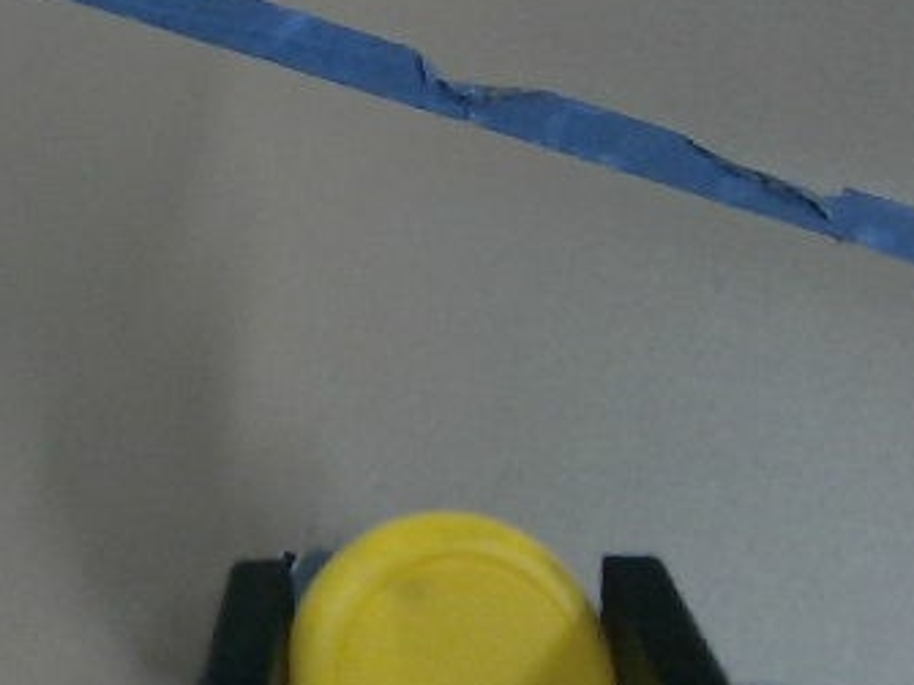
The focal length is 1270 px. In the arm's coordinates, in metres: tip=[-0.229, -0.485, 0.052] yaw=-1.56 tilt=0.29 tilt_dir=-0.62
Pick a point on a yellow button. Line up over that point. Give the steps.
Yellow button: pixel (448, 664)
Going straight down, the gripper lands at: (442, 637)
Gap right in the picture ≈ -0.002 m
Gap up in the picture ≈ -0.001 m
Picture right, in the arm's axes = (cos(yaw), sin(yaw)) = (cos(-1.56), sin(-1.56)) = (0.011, -1.000)
Picture up, in the arm's axes = (-sin(yaw), cos(yaw)) = (1.000, 0.011)
Move = gap right × picture right + gap up × picture up = -0.002 × (0.011, -1.000) + (-0.001) × (1.000, 0.011) = (-0.001, 0.002) m
Goal = tip + move = (-0.229, -0.485) + (-0.001, 0.002) = (-0.230, -0.483) m
Length of the move = √((-0.001)² + 0.002²) = 0.002 m
Lined up before the move (within 0.02 m)? 0.002 < 0.02, so yes
